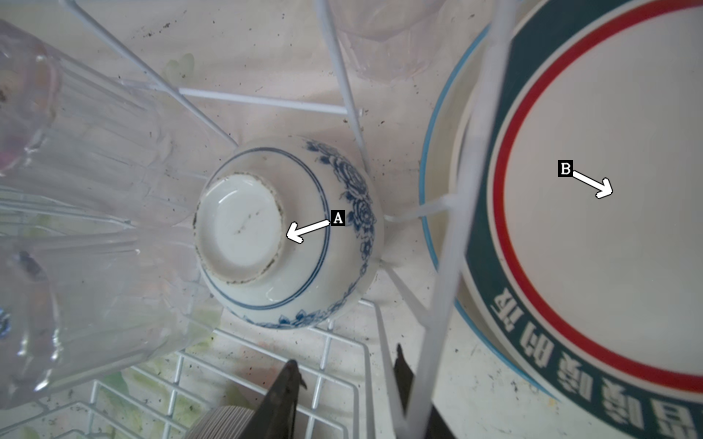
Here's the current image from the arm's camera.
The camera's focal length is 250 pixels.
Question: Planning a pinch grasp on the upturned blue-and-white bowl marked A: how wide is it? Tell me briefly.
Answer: Looks like 9.3 cm.

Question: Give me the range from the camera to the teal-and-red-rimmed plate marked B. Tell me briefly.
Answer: Looks like 11.8 cm.

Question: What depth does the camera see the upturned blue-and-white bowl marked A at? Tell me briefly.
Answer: 10.3 cm.

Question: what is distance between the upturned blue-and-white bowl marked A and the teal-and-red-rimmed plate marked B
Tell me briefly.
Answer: Around 15.2 cm, point to point.

